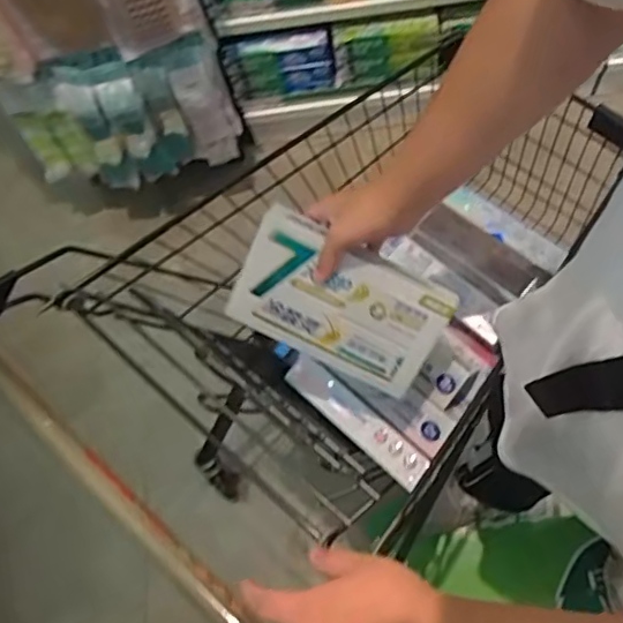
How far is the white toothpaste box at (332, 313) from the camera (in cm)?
70.0
